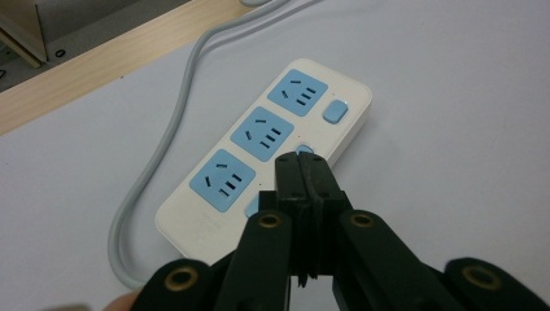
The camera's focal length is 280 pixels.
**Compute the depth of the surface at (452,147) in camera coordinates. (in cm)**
20.7cm

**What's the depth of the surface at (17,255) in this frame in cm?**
21.3cm

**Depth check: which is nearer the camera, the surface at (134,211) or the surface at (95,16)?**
the surface at (134,211)

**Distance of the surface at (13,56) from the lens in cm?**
144.1cm

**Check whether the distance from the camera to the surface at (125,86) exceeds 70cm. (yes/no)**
no

